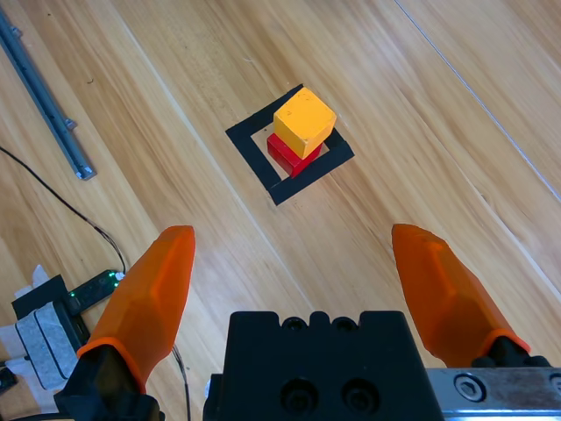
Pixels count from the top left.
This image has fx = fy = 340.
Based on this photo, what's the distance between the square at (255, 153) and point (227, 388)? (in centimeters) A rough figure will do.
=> 33
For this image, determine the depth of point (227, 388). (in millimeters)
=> 66
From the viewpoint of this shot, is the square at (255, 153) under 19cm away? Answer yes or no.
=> no
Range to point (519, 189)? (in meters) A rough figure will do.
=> 0.37
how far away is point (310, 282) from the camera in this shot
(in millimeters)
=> 353
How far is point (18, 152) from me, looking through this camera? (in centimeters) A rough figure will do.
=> 38
